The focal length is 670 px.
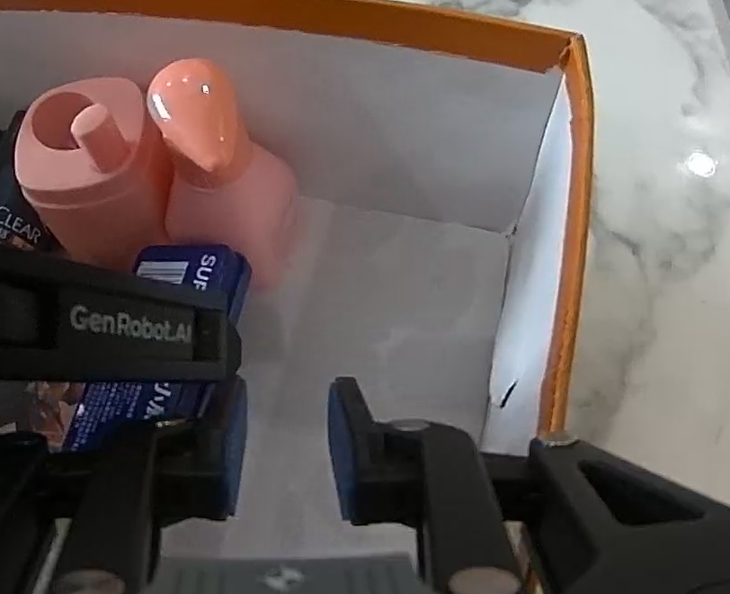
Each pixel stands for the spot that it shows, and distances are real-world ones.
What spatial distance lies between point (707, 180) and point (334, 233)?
178mm

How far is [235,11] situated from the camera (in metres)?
0.19

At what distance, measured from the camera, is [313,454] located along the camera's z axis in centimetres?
23.7

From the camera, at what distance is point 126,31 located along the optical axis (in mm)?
201

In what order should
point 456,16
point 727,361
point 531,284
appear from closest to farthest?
point 456,16, point 531,284, point 727,361

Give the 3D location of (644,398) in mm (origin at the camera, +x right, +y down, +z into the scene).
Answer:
(109, 41, 245)

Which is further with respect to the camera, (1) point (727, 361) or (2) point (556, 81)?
(1) point (727, 361)

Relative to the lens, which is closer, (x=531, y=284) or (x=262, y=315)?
(x=531, y=284)

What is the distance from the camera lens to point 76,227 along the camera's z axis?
0.725 ft

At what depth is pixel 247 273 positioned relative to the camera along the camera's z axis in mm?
231

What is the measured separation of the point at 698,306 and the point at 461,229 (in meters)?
0.11

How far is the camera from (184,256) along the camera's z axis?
0.724 feet

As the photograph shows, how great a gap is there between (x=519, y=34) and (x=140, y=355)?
13.2cm

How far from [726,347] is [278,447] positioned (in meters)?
0.18

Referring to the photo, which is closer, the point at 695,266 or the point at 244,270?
the point at 244,270

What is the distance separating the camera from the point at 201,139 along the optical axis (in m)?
0.17

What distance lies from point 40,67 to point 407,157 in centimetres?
14.6

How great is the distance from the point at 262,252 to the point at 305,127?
0.05 metres

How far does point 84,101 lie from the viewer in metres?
0.22

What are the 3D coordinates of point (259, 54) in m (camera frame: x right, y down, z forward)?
(-0.033, -0.077, 0.202)

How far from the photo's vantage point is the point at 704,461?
234 mm

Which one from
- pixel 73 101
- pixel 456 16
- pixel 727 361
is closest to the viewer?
pixel 456 16

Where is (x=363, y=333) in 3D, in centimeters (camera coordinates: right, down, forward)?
(0.0, 1.4, 25.5)
